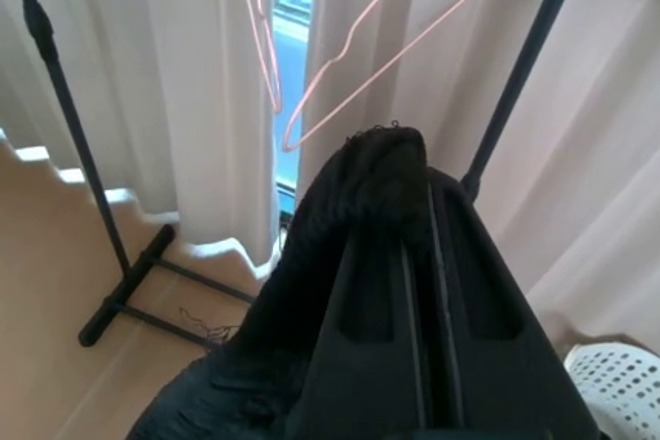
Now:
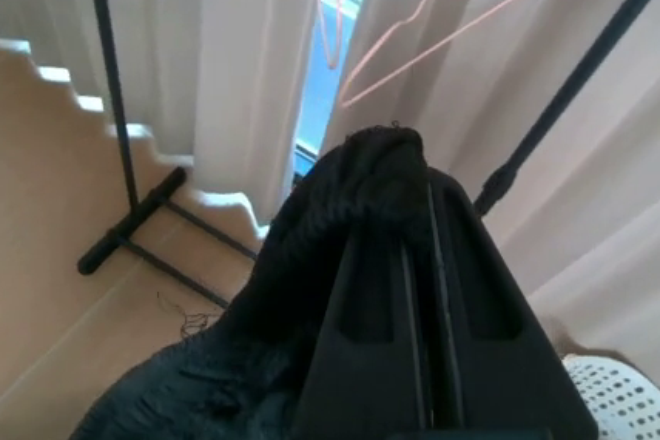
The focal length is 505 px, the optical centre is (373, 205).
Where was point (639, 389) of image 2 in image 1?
[652, 369]
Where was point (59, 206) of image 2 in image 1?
[53, 282]
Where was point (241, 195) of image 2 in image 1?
[232, 240]
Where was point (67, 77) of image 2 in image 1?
[45, 155]
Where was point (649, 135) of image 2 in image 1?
[606, 120]
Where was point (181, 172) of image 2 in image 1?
[169, 229]
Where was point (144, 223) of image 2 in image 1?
[139, 285]
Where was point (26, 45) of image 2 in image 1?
[1, 131]
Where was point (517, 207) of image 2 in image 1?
[495, 214]
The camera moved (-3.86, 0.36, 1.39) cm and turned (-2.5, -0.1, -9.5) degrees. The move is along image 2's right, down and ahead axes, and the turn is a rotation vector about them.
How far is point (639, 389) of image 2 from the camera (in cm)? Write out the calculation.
Match in image 1: (652, 369)
Lens distortion: small
Corrected for the turn = (652, 369) rotated by (2.5, 0.1, 9.5) degrees = (620, 388)
Parallax in x = 620 - 639 = -19 px
Pixels from centre = 620 - 373 = 247 px
Depth = (focal length * move right - pixels from centre * move ahead) / parallax = (505 * (-3.86) - 247 * 1.39) / (-19) = (-1949.3 - 343.33) / (-19) = -2292.63 / (-19) = 120.7 cm
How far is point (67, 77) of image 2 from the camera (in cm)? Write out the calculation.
Match in image 1: (45, 155)
Lens distortion: small
Corrected for the turn = (45, 155) rotated by (2.5, 0.1, 9.5) degrees = (58, 79)
Parallax in x = 58 - 67 = -9 px, too small to triangulate
Depth ≈ 158.6 cm
